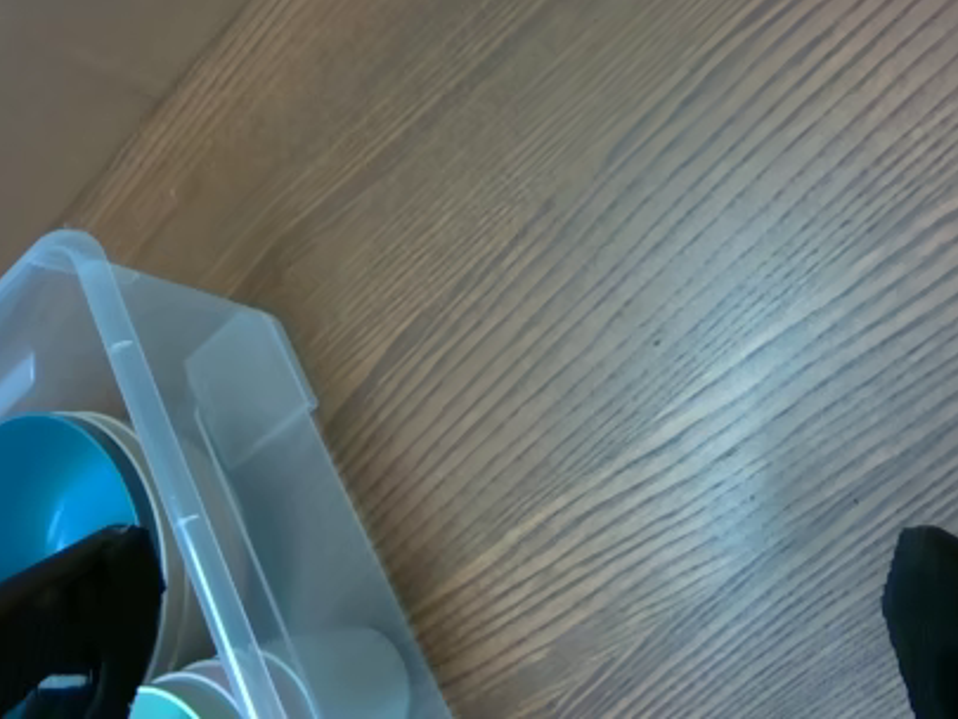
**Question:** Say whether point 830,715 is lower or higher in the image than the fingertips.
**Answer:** Point 830,715 is lower in the image.

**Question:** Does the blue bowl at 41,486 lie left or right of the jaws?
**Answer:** For the blue bowl at 41,486, it's left.

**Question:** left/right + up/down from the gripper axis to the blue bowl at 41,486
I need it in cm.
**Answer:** To line the gripper up with the blue bowl at 41,486 in its own frame, it should move 26.8cm to the left and 20.9cm down.

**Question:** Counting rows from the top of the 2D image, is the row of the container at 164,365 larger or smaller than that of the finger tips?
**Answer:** The row number is smaller for the container at 164,365.

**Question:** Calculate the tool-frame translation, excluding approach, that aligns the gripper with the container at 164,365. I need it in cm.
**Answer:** Move the gripper 15.4cm to the left and 9.8cm down.

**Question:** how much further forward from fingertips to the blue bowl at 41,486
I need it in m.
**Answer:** I'd say 0.273m.

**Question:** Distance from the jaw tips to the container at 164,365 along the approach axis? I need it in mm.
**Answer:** Still 219mm.

